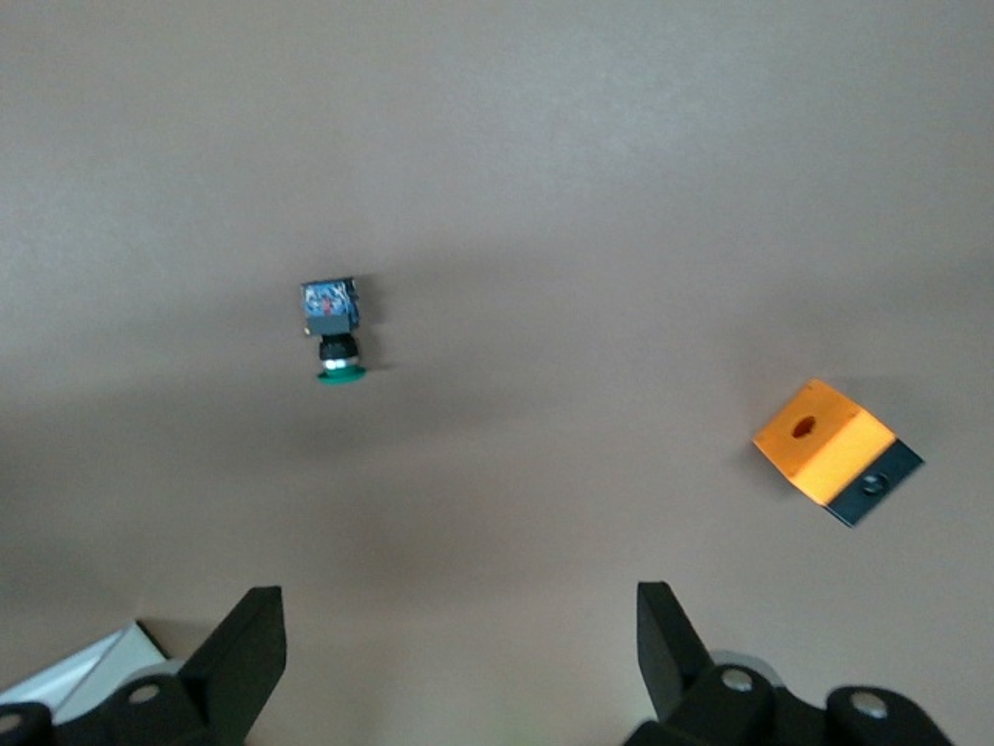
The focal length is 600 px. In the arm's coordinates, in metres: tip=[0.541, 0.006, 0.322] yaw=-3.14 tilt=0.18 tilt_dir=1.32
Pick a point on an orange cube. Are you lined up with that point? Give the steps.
Orange cube: pixel (834, 448)
Where the gripper would land: (501, 332)
Error right in the image ≈ 0.238 m
Error up in the image ≈ -0.068 m
Image right, in the arm's axes = (cos(yaw), sin(yaw)) = (cos(-3.14), sin(-3.14)) = (-1.000, -0.002)
Image up, in the arm's axes = (-sin(yaw), cos(yaw)) = (0.002, -1.000)
Move = error right × image right + error up × image up = 0.238 × (-1.000, -0.002) + (-0.068) × (0.002, -1.000) = (-0.238, 0.068) m
New position = tip + move = (0.541, 0.006) + (-0.238, 0.068) = (0.303, 0.074) m
Distance to move = √((-0.238)² + 0.068²) = 0.248 m
Lined up (within 0.02 m)? 0.248 ≥ 0.02, so no
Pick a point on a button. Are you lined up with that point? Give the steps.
Button: pixel (330, 325)
Where the gripper would land: (501, 332)
Error right in the image ≈ -0.126 m
Error up in the image ≈ 0.012 m
Image right, in the arm's axes = (cos(yaw), sin(yaw)) = (cos(-3.14), sin(-3.14)) = (-1.000, -0.002)
Image up, in the arm's axes = (-sin(yaw), cos(yaw)) = (0.002, -1.000)
Move = error right × image right + error up × image up = -0.126 × (-1.000, -0.002) + 0.012 × (0.002, -1.000) = (0.126, -0.012) m
New position = tip + move = (0.541, 0.006) + (0.126, -0.012) = (0.667, -0.006) m
Distance to move = √(0.126² + (-0.012)²) = 0.127 m
Lined up (within 0.02 m)? 0.127 ≥ 0.02, so no
